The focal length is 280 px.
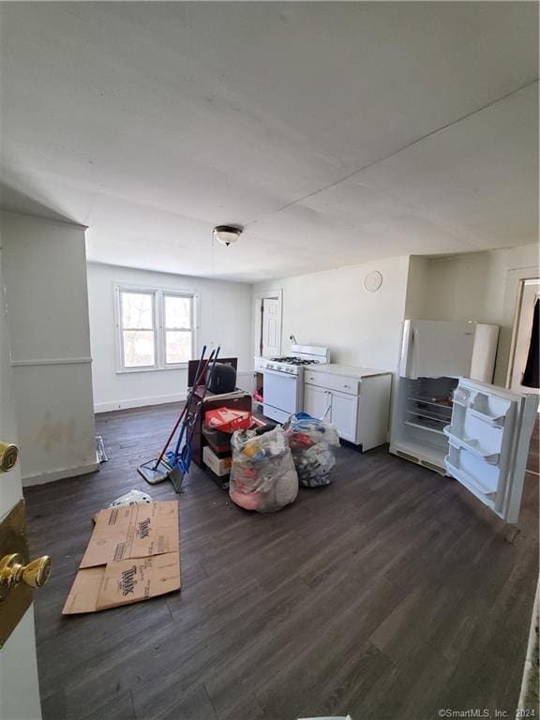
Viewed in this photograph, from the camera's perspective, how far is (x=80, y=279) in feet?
8.18

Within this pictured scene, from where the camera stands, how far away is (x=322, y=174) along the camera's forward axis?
156cm

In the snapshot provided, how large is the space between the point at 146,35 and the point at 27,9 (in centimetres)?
31

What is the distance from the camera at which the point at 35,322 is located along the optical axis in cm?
236

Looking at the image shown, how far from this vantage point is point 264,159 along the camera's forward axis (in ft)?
4.71

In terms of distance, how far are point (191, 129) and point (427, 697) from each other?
255cm

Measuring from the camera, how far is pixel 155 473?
2.64 meters

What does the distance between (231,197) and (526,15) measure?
1.49 metres

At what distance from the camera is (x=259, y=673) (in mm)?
1165

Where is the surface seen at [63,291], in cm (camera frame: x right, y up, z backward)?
(-180, 60, -244)

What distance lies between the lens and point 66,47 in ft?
2.85

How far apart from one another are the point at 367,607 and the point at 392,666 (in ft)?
0.81

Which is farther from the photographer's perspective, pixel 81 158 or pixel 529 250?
pixel 529 250

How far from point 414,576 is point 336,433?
117cm

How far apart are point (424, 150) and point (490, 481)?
88.3 inches

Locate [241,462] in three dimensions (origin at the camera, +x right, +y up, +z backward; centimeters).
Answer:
(-22, -80, -216)

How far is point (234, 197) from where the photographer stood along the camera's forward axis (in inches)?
74.1

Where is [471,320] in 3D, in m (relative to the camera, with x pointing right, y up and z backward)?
(2.33, 0.46, -3.24)

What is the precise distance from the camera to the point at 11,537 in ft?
1.80

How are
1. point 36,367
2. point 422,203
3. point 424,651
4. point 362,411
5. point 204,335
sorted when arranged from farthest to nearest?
point 204,335, point 362,411, point 36,367, point 422,203, point 424,651

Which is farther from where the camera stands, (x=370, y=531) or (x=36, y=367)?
(x=36, y=367)

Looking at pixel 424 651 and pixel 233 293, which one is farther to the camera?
pixel 233 293

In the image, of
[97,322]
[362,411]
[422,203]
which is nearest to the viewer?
[422,203]
